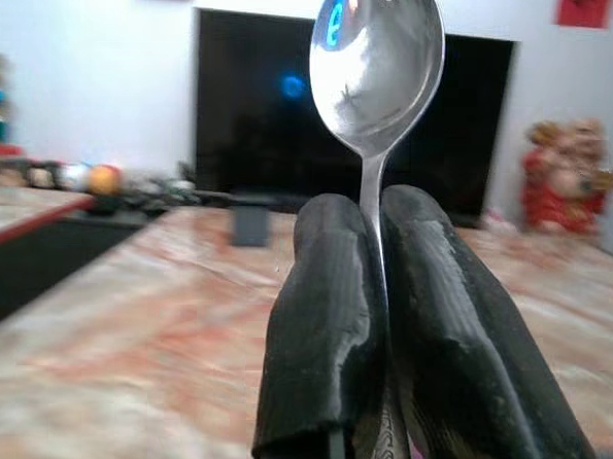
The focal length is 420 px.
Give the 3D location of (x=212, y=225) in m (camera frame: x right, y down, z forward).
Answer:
(-0.169, -0.007, 0.758)

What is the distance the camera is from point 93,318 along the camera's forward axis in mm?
405

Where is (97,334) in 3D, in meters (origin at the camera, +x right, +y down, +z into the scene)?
(-0.187, 0.094, 0.378)

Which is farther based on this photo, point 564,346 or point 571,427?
point 564,346

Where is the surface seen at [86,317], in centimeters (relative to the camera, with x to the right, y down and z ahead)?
(-21.1, 8.4, 40.4)

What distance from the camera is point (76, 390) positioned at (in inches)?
11.99

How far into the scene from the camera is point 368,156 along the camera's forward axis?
0.10 meters

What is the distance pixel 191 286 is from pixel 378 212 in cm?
43.3

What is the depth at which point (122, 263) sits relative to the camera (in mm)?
538

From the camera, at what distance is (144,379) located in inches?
12.76

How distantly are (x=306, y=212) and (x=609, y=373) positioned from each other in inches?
16.40

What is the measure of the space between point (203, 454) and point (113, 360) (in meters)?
0.13

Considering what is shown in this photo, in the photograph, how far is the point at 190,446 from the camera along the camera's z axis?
0.866ft

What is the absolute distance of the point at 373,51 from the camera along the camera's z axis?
110 mm

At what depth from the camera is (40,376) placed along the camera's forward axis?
317 millimetres

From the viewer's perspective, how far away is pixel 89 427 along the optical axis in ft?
0.89

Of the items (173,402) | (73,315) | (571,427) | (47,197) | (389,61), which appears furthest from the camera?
(47,197)

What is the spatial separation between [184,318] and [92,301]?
4.07 inches

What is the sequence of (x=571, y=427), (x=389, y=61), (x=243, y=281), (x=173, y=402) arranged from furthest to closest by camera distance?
(x=243, y=281), (x=173, y=402), (x=389, y=61), (x=571, y=427)

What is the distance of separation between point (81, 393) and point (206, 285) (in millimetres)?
204

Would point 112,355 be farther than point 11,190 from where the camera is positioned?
No

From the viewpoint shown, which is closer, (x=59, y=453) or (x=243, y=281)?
(x=59, y=453)

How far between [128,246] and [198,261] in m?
0.12
